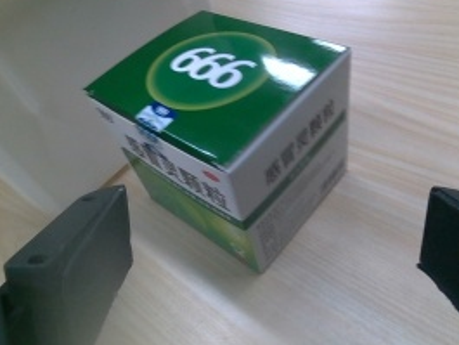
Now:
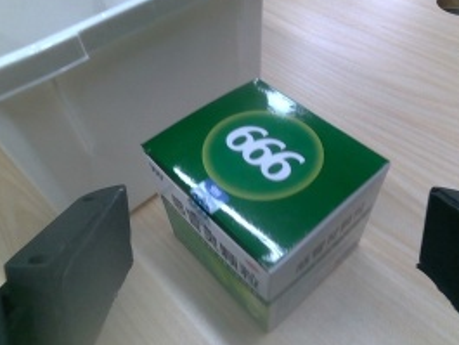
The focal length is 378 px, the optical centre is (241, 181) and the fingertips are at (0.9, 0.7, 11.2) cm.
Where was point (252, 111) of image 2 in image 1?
[196, 36]
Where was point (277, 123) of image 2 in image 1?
[224, 40]
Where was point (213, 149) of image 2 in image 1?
[158, 76]
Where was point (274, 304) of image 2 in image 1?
[254, 228]
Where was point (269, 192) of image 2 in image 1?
[220, 98]
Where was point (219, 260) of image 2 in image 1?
[188, 197]
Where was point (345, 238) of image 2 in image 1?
[323, 150]
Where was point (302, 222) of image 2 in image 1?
[257, 118]
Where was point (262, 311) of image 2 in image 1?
[244, 241]
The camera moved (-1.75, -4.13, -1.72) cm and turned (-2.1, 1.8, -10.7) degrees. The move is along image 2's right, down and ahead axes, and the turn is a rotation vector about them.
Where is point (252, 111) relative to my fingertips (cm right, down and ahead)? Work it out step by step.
In image 1: (196, 36)
Lens distortion: small
With the camera's turn undone = (196, 36) rotated by (2.1, -1.8, 10.7) degrees = (213, 12)
Disparity in y = 12 - 111 = -99 px
Pixels from centre = 12 - 181 = -169 px
Depth = (focal length · move down - pixels from centre · move ahead) / disparity = (378 · (-4.13) - (-169) · (-1.72)) / (-99) = (-1561.14 - 290.68) / (-99) = -1851.82 / (-99) = 18.7 cm
Right of the camera = (x - centre x) · depth / focal length = (252 - 241) · 18.7 / 378 = 0.5 cm
Down from the camera = (y - centre y) · depth / focal length = (111 - 181) · 18.7 / 378 = -3.5 cm
Offset = (right, down, depth) - fingertips = (0.5, -3.5, 18.7) - (0.9, 0.7, 11.2) = (-0.4, -4.2, 7.5) cm
Between the fingers? no
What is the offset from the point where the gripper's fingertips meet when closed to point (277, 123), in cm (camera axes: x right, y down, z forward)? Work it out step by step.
In image 1: (224, 40)
Lens distortion: small
With the camera's turn undone = (224, 40) rotated by (2.1, -1.8, 10.7) degrees = (240, 22)
Disparity in y = 22 - 123 = -101 px
Pixels from centre = 22 - 181 = -159 px
Depth = (focal length · move down - pixels from centre · move ahead) / disparity = (378 · (-4.13) - (-159) · (-1.72)) / (-101) = (-1561.14 - 273.48) / (-101) = -1834.62 / (-101) = 18.2 cm
Right of the camera = (x - centre x) · depth / focal length = (277 - 241) · 18.2 / 378 = 1.7 cm
Down from the camera = (y - centre y) · depth / focal length = (123 - 181) · 18.2 / 378 = -2.8 cm
Offset = (right, down, depth) - fingertips = (1.7, -2.8, 18.2) - (0.9, 0.7, 11.2) = (0.8, -3.5, 7.0) cm
Between the fingers? no
